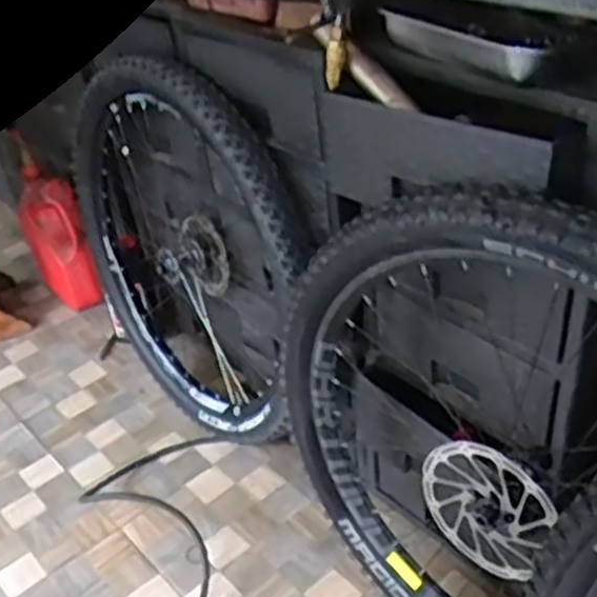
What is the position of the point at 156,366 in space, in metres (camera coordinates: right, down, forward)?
(-0.282, 0.136, 1.640)

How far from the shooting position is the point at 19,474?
5.055 feet

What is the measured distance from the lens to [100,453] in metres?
1.551

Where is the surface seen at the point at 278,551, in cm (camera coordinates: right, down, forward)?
(-3.2, 41.1, 132.8)

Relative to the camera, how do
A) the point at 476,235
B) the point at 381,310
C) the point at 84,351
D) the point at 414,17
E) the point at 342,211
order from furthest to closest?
the point at 84,351, the point at 381,310, the point at 342,211, the point at 414,17, the point at 476,235

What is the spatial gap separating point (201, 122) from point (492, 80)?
0.483 m

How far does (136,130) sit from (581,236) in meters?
0.912

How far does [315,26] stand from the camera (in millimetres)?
954

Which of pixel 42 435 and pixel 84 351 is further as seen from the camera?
pixel 84 351

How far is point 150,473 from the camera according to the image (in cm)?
151.0

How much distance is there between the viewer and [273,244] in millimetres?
1154

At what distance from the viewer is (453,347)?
1085mm

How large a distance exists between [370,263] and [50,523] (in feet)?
2.816

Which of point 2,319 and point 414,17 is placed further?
point 2,319

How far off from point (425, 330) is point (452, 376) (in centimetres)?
7.5

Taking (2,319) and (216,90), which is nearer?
(216,90)

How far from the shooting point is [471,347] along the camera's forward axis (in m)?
1.059

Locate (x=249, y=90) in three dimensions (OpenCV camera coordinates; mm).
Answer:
(-70, -297, 1171)

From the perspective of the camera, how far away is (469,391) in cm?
110.6

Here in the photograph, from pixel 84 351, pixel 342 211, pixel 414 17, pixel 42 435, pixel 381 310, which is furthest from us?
pixel 84 351

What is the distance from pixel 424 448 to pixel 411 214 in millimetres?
447

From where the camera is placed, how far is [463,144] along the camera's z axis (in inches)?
33.03

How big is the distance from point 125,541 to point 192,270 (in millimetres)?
479
